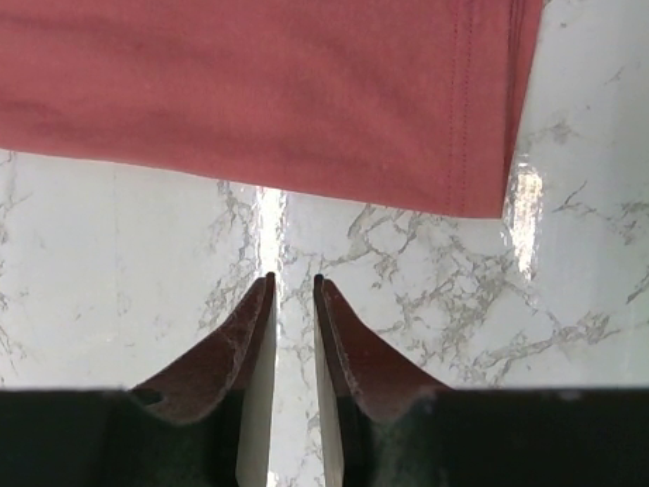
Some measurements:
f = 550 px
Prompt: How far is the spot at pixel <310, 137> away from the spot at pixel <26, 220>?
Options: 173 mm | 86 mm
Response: 173 mm

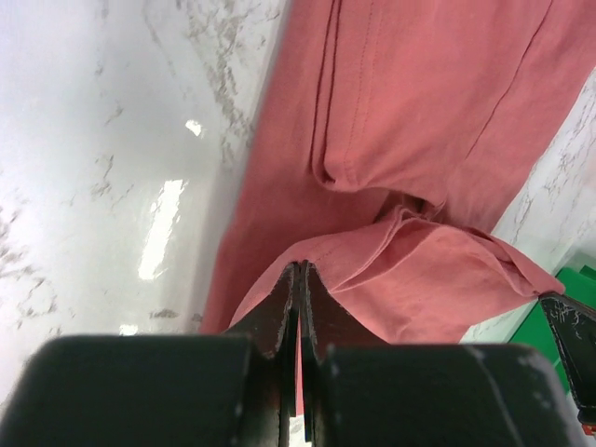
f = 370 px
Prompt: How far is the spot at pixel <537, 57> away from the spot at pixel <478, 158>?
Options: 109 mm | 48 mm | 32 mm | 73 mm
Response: 73 mm

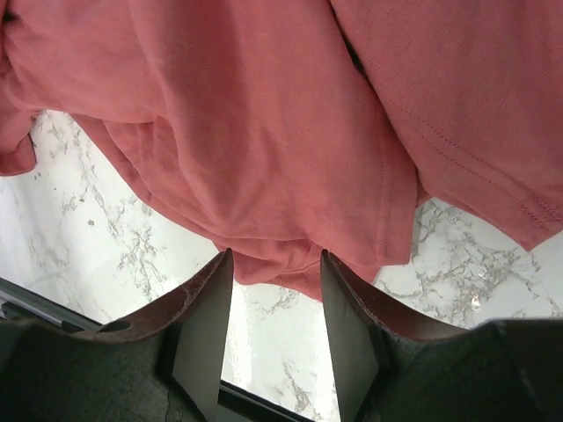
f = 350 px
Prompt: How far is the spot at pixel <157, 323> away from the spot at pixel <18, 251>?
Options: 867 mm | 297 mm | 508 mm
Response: 508 mm

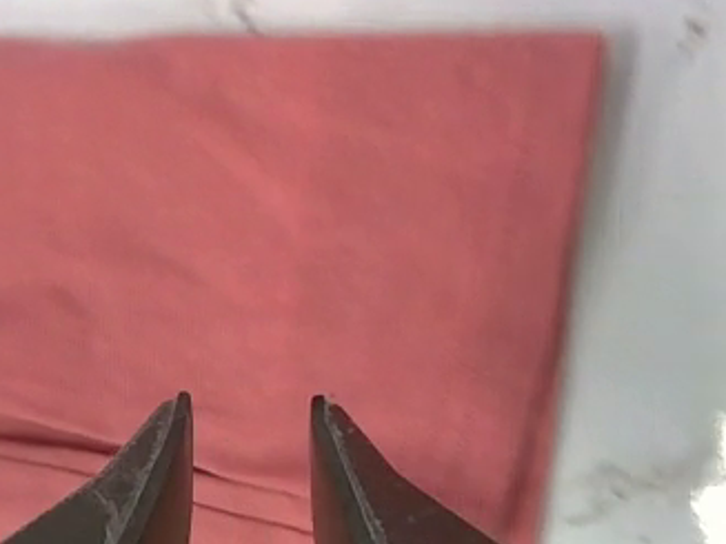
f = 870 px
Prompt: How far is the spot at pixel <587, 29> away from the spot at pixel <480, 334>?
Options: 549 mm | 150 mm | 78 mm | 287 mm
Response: 78 mm

